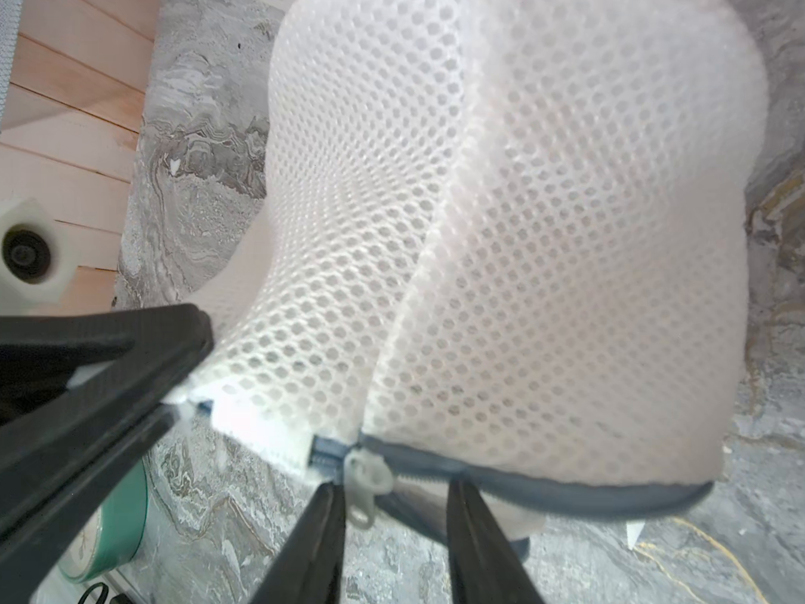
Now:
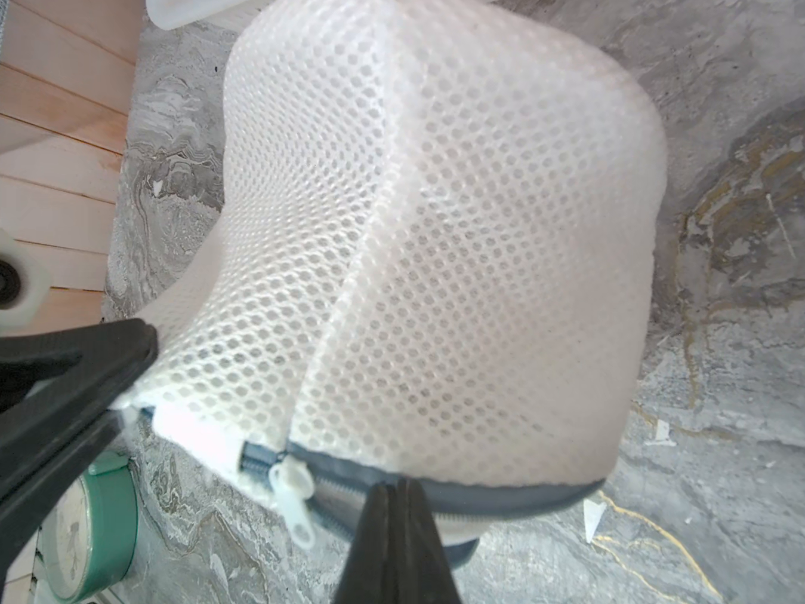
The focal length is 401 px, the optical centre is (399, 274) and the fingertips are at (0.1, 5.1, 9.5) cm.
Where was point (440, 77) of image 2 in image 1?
[533, 13]
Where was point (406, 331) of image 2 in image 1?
[488, 311]
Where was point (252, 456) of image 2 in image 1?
[322, 451]
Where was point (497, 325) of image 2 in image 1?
[584, 305]
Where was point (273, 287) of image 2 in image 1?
[340, 264]
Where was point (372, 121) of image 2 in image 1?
[448, 75]
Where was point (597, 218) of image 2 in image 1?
[693, 182]
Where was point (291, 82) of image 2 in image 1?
[353, 42]
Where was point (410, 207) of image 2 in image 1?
[492, 169]
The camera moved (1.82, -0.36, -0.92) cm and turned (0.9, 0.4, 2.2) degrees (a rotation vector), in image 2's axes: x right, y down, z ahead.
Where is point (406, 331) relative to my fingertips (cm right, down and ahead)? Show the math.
Match in image 1: (488, 311)
Lens distortion: small
Corrected for the turn = (488, 311) rotated by (-0.9, -0.4, -2.2) degrees = (487, 314)
Parallax in x = 487 - 406 = 81 px
Pixels from centre = 487 - 399 = 88 px
Depth = (focal length × move right - pixels from centre × move ahead) / parallax = (401 × 1.82 - 88 × (-0.92)) / 81 = (729.82 - (-80.96)) / 81 = 810.78 / 81 = 10.0 cm
Right of the camera = (x - centre x) × depth / focal length = (406 - 399) × 10.0 / 401 = 0.2 cm
Down from the camera = (y - centre y) × depth / focal length = (331 - 274) × 10.0 / 401 = 1.4 cm
Offset = (right, down, depth) - fingertips = (0.2, 1.4, 10.0) - (0.1, 5.1, 9.5) = (0.1, -3.7, 0.5) cm
If I closed now, would that point be between the fingertips? no
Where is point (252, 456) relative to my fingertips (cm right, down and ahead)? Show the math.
Match in image 1: (322, 451)
Lens distortion: small
Corrected for the turn = (322, 451) rotated by (-0.9, -0.4, -2.2) degrees = (326, 462)
Parallax in x = 326 - 252 = 74 px
Pixels from centre = 326 - 399 = -73 px
Depth = (focal length × move right - pixels from centre × move ahead) / parallax = (401 × 1.82 - (-73) × (-0.92)) / 74 = (729.82 - 67.16) / 74 = 662.66 / 74 = 9.0 cm
Right of the camera ≈ -3.3 cm
Down from the camera ≈ 3.8 cm
Offset = (right, down, depth) - fingertips = (-3.3, 3.8, 9.0) - (0.1, 5.1, 9.5) = (-3.4, -1.3, -0.5) cm
If I closed now, would that point be between the fingertips? maybe
